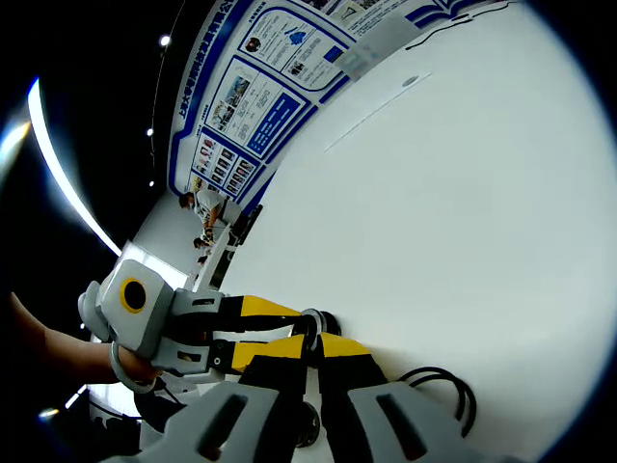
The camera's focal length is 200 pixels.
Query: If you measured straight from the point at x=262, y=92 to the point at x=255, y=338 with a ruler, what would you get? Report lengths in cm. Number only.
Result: 239.6
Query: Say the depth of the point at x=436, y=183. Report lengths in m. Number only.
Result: 0.130
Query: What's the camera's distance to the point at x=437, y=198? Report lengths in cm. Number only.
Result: 12.4
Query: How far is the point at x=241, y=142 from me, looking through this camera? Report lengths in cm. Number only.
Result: 248.4
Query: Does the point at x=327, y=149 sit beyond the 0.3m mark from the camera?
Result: yes
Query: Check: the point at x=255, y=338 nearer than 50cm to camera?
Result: yes
